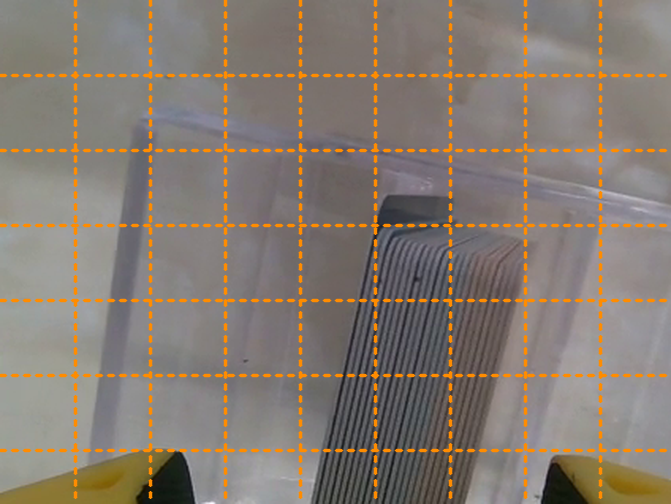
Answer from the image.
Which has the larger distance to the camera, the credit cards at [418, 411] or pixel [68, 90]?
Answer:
pixel [68, 90]
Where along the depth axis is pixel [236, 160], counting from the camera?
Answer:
0.144 m
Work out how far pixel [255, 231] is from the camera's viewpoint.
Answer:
0.147 m
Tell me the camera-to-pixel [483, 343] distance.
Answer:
0.087 m
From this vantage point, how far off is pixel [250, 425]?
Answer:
0.154 m
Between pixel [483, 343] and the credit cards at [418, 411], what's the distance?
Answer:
0.013 m
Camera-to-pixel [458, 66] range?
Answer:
0.141 m
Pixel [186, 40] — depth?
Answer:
0.140 m
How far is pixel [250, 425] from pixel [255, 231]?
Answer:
0.048 m
